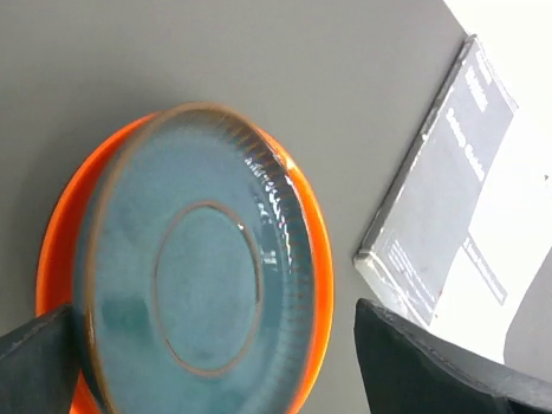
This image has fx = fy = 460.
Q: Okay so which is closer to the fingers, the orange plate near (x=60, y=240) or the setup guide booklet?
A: orange plate
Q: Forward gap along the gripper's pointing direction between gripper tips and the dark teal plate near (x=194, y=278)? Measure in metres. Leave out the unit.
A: 0.035
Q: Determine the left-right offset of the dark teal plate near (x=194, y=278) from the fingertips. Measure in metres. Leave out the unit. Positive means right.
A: -0.010
